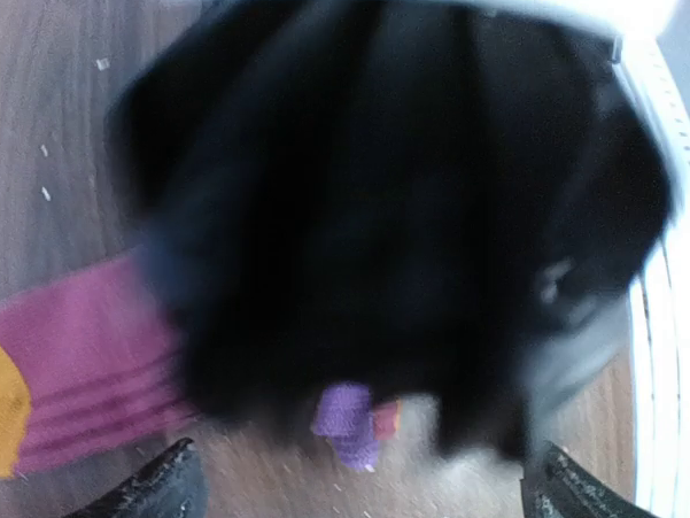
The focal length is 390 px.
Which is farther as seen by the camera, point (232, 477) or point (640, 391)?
point (640, 391)

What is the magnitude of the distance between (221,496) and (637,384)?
222mm

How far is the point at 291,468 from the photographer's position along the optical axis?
0.454 feet

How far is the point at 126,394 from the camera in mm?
128

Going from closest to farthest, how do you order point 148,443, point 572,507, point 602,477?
point 572,507 → point 148,443 → point 602,477

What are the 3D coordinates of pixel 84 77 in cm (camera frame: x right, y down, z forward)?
(-12.7, -8.8, 14.5)

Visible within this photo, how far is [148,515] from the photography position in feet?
0.209

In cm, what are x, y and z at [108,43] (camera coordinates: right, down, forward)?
(-11.9, -10.8, 14.9)

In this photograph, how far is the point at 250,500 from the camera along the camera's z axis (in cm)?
13.4

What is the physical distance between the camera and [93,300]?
13.3 centimetres

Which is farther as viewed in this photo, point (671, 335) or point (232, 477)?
point (671, 335)

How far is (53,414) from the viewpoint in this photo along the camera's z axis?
0.396 ft

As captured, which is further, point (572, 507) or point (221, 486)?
point (221, 486)

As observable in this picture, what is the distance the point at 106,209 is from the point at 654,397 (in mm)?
305

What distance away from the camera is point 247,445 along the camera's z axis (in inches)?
5.40

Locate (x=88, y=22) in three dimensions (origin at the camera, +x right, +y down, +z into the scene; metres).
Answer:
(-0.137, -0.125, 0.148)

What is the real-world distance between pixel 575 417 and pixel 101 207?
24.2cm

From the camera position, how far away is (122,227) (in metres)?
0.141

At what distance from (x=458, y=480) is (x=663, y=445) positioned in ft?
0.499

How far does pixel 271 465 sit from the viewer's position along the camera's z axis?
0.451 feet

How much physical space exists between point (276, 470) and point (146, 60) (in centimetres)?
19.0

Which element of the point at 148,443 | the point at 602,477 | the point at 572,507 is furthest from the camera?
the point at 602,477

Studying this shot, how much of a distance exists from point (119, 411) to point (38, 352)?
0.045 meters
